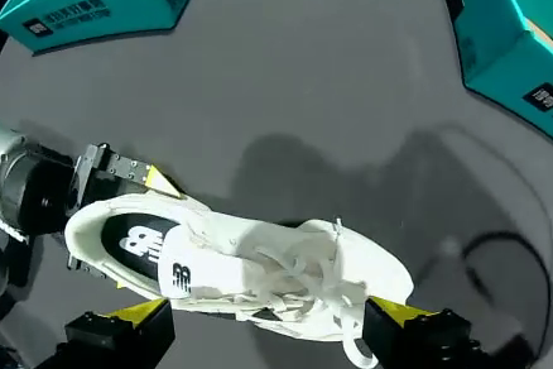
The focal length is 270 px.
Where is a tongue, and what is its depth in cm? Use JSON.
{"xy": [193, 272], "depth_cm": 16.9}
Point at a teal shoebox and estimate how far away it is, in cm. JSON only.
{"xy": [126, 6], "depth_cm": 23.6}
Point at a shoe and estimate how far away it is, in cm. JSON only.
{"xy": [303, 281], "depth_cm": 17.5}
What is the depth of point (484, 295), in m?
0.24
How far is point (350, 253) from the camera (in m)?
0.19
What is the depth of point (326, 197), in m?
0.26
